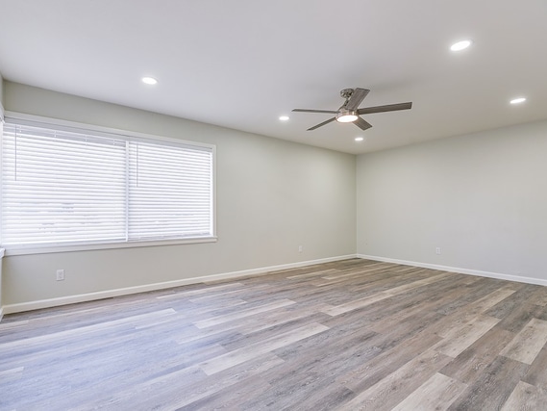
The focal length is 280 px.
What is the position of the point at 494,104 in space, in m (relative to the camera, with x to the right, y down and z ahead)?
(3.00, -1.37, 3.91)

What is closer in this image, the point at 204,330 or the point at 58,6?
the point at 58,6

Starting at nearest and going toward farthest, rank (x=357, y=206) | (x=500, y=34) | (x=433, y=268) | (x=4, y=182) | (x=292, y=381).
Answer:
(x=292, y=381), (x=500, y=34), (x=4, y=182), (x=433, y=268), (x=357, y=206)

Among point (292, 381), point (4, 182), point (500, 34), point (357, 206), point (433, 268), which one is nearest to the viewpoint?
point (292, 381)

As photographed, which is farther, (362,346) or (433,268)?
(433,268)

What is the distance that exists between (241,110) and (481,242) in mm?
4882

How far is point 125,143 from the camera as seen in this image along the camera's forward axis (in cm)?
396

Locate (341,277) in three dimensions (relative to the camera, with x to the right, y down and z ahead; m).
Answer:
(1.21, 1.28, 5.03)

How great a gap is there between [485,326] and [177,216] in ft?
13.6

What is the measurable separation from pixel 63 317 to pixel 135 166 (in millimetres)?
2062

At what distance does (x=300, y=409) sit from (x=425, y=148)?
5796 mm

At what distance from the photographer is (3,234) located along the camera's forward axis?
10.2ft

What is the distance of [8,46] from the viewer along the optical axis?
2.50 m

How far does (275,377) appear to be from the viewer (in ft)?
6.60

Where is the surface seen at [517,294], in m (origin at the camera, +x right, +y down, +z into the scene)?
(3.48, 1.26, 4.10)

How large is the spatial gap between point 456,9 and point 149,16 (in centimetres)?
227

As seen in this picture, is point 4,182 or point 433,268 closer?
point 4,182

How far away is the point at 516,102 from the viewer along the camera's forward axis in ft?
12.6

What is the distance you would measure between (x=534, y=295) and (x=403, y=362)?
3.22 m

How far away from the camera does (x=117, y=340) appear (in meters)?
2.58

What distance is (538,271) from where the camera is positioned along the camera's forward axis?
4655mm

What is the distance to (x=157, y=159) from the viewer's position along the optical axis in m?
4.25

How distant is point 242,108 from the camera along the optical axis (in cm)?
401
